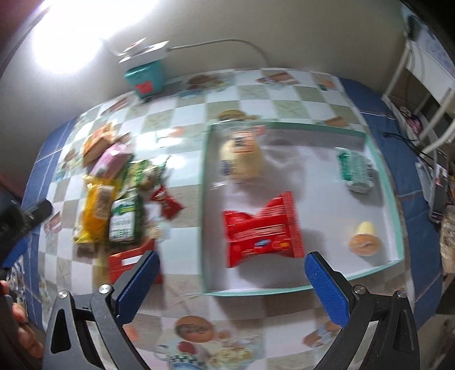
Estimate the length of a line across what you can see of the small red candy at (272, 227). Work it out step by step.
Physical size: about 8.0 cm
Edges: (226, 233), (298, 224)
Size in pixels = sqrt((298 - 226)^2 + (233 - 224)^2) = 73 px
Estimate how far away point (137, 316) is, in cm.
17.9
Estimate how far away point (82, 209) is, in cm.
24.4
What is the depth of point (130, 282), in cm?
7.2
